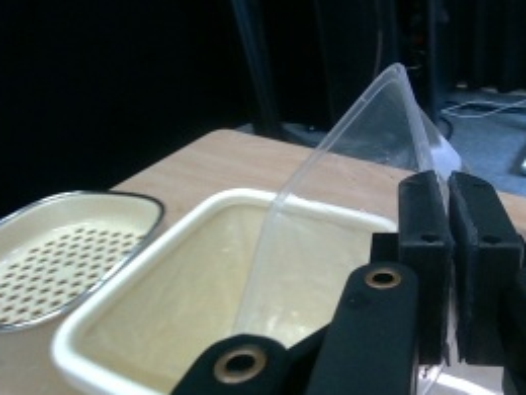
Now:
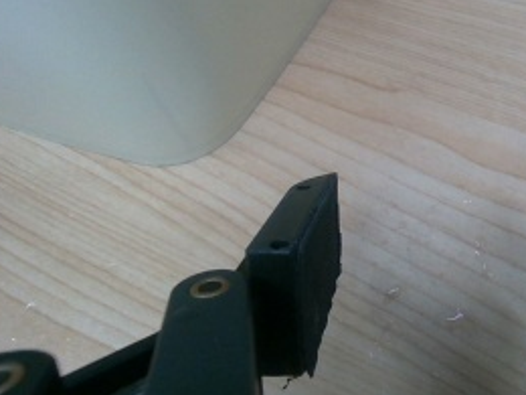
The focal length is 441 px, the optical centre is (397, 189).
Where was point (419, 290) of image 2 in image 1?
out of view
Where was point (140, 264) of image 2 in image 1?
out of view
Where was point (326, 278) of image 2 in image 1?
on the gripper
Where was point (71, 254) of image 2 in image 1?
out of view
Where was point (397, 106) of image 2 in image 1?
out of view
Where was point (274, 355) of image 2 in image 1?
on the gripper
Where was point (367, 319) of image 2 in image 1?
out of view
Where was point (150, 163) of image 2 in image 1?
out of view
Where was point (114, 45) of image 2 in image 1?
out of view
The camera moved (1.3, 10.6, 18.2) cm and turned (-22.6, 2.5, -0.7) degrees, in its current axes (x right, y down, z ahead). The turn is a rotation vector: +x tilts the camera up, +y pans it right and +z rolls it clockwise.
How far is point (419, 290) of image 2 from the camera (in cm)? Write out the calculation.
In image 1: out of view, so can't triangulate
Estimated depth ~ 12.4 cm
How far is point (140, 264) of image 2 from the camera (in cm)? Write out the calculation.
In image 1: out of view, so can't triangulate
Estimated depth ~ 13.0 cm
